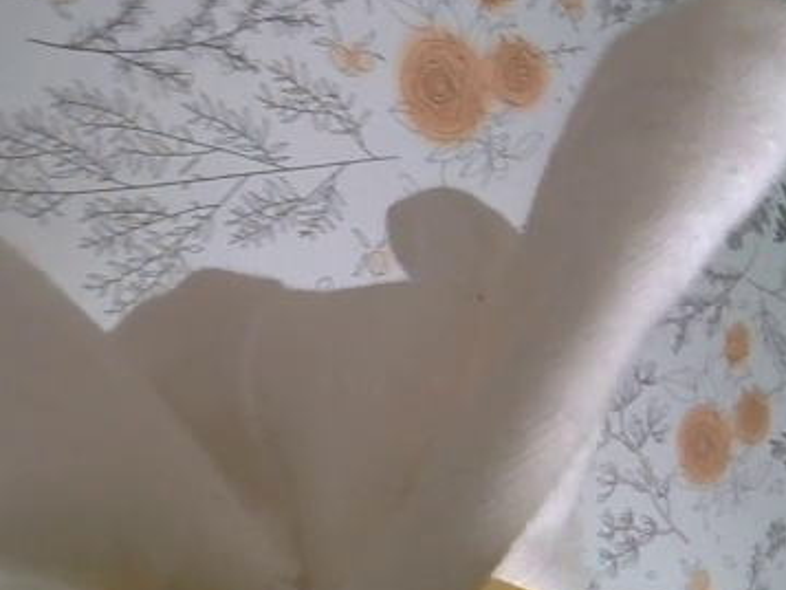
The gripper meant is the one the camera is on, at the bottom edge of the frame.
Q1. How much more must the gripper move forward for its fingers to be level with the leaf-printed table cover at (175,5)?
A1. About 8.9 inches

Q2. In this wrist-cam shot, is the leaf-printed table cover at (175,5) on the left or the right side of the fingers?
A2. Left

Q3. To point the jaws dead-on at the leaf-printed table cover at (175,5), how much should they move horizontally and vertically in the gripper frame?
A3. 2.0 inches to the left; 1.1 inches up

